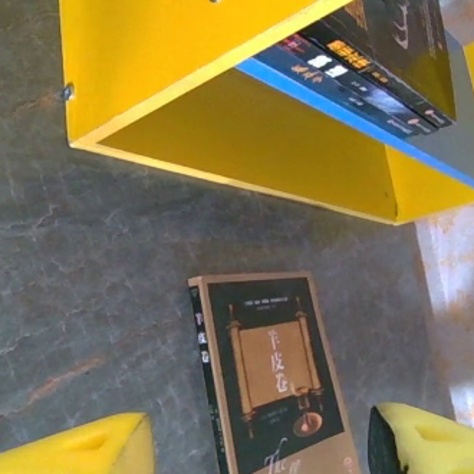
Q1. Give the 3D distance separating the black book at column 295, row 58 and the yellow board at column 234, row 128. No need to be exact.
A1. 0.20 m

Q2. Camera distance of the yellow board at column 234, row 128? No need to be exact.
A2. 0.50 m

